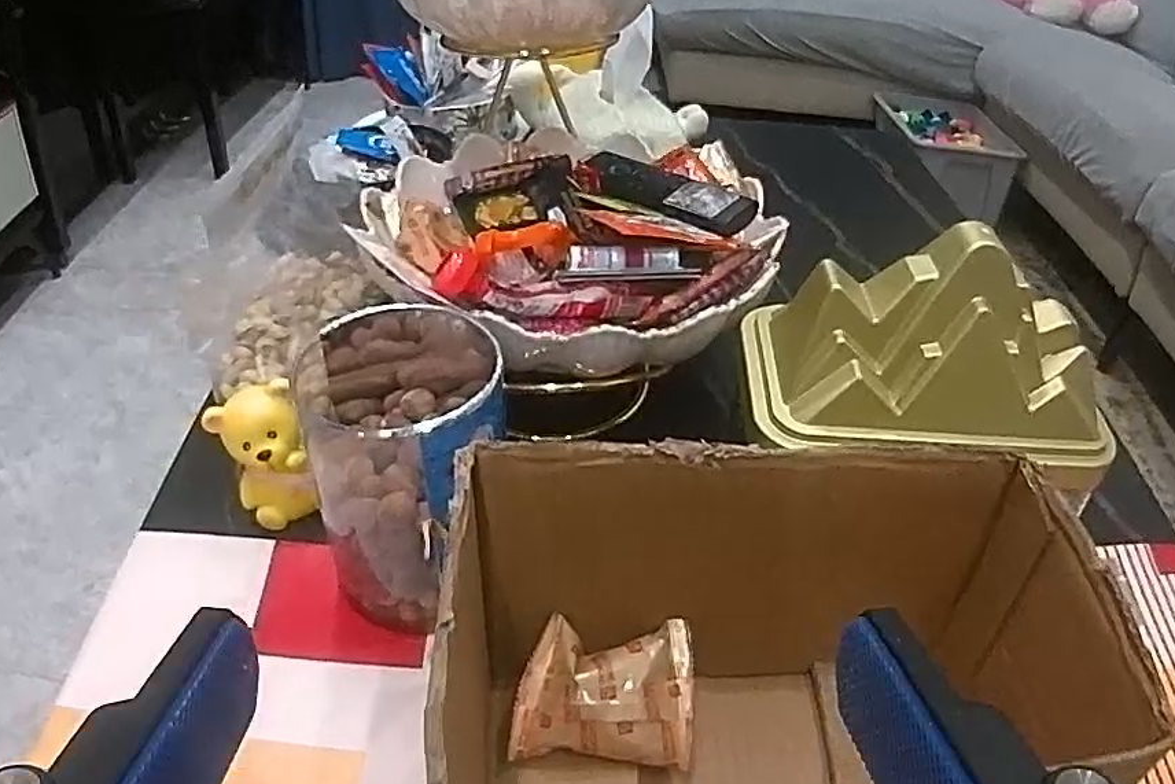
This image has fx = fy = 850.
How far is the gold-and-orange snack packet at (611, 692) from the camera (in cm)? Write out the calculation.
True span ≈ 7.6 cm
Edges: (516, 688), (693, 696)
Span in the image = √((693 - 516)² + (696 - 688)²) = 177 px
Depth = focal length × true span / span in the image = 850 × 7.6 / 177 = 36.5 cm
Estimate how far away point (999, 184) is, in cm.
152.9
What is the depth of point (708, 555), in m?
0.33
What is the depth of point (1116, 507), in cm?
47.7
